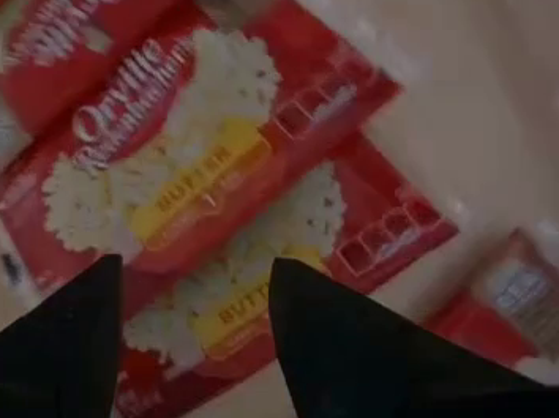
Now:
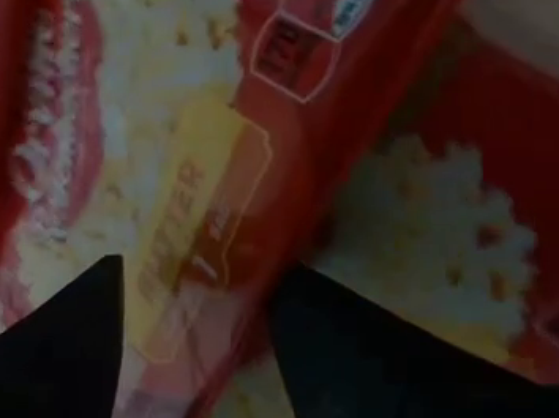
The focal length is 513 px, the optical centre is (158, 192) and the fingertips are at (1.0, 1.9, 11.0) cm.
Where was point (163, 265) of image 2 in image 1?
[181, 194]
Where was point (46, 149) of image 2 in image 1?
[113, 115]
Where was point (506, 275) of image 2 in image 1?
[331, 223]
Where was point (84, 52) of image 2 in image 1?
[176, 76]
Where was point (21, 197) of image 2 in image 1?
[75, 137]
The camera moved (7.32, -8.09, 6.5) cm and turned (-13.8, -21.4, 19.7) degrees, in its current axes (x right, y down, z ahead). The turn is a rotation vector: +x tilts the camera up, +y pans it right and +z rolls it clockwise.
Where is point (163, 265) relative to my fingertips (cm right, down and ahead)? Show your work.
Same point in image 1: (181, 194)
Lens distortion: small
Corrected for the turn = (181, 194) rotated by (13.8, 21.4, -19.7) degrees = (363, 18)
Disparity in y = 18 − 265 = -247 px
Pixels from centre = 18 − 192 = -174 px
Depth = (focal length × move down − pixels from centre × move ahead) ÷ disparity = (513 × (-8.09) − (-174) × 6.5) ÷ (-247) = (-4150.17 − (-1131)) ÷ (-247) = -3019.17 ÷ (-247) = 12.2 cm
Right of the camera = (x − centre x) × depth ÷ focal length = (163 − 158) × 12.2 ÷ 513 = 0.1 cm
Down from the camera = (y − centre y) × depth ÷ focal length = (265 − 192) × 12.2 ÷ 513 = 1.7 cm
Offset = (right, down, depth) − fingertips = (0.1, 1.7, 12.2) − (1.0, 1.9, 11.0) = (-0.9, -0.2, 1.2) cm
Would closing now pinch that exact spot? maybe
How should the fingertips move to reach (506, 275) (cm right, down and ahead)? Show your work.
Same point in image 1: (331, 223)
Lens distortion: small
Corrected for the turn = (331, 223) rotated by (13.8, 21.4, -19.7) degrees = (573, -25)
Disparity in y = -25 − 275 = -300 px
Pixels from centre = -25 − 192 = -217 px
Depth = (focal length × move down − pixels from centre × move ahead) ÷ disparity = (513 × (-8.09) − (-217) × 6.5) ÷ (-300) = (-4150.17 − (-1410.5)) ÷ (-300) = -2739.67 ÷ (-300) = 9.1 cm
Right of the camera = (x − centre x) × depth ÷ focal length = (506 − 158) × 9.1 ÷ 513 = 6.2 cm
Down from the camera = (y − centre y) × depth ÷ focal length = (275 − 192) × 9.1 ÷ 513 = 1.5 cm
Offset = (right, down, depth) − fingertips = (6.2, 1.5, 9.1) − (1.0, 1.9, 11.0) = (5.2, -0.4, -1.9) cm
Would closing now pinch that exact spot? no
